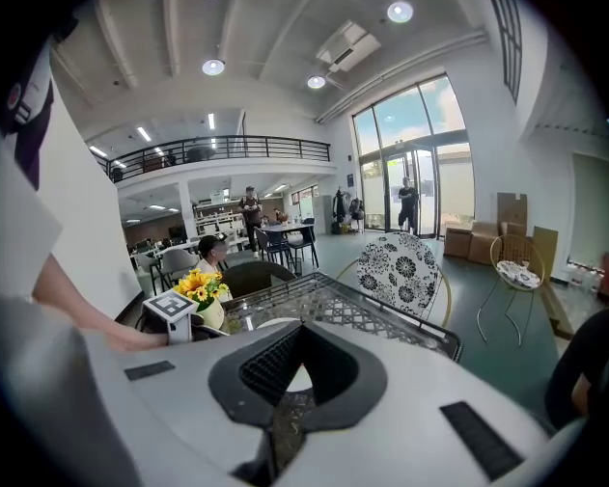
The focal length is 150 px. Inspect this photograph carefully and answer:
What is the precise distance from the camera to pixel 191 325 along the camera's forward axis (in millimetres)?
161

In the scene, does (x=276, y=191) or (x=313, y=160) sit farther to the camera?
(x=276, y=191)

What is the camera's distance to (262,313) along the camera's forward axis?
0.442 m

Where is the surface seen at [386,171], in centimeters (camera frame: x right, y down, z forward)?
(237.5, -211.7, 368.0)

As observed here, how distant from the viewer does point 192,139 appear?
9.604ft

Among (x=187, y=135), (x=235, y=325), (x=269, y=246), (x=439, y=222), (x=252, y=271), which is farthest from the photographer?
(x=187, y=135)

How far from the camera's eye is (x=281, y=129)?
155.92 inches

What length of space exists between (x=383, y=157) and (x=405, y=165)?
2.337ft

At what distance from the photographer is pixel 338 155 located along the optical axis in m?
4.658

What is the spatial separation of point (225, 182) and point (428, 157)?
557.9 cm

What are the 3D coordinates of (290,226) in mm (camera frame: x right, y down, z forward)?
(-208, -267, 2223)

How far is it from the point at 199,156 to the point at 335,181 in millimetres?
4410

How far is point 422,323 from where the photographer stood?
28.5cm

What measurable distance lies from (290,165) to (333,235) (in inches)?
100.25

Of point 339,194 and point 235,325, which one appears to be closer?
point 235,325

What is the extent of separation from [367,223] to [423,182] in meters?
2.086

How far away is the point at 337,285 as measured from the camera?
552 millimetres

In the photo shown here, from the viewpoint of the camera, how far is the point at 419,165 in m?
2.884

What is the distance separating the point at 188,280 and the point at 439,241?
4283 mm

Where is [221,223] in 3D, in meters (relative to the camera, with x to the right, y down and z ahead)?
(-2.364, -0.590, 3.818)

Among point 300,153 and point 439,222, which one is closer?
point 439,222

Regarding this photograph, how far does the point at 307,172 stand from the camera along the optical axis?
4.454 meters

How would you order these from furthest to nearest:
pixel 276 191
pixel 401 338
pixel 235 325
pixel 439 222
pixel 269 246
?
pixel 276 191, pixel 439 222, pixel 269 246, pixel 235 325, pixel 401 338
